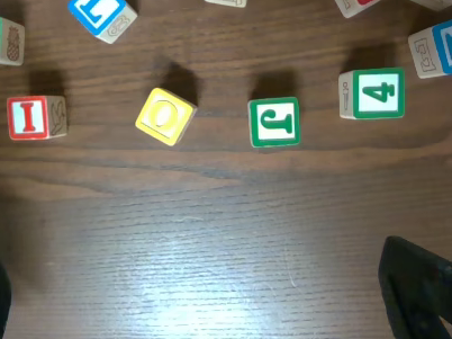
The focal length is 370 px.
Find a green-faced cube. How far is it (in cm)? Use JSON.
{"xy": [372, 92], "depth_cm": 21.9}
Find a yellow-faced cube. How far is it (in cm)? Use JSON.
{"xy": [168, 112], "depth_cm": 23.7}
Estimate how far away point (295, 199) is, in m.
0.262
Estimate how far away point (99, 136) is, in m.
0.278
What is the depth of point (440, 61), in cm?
21.3
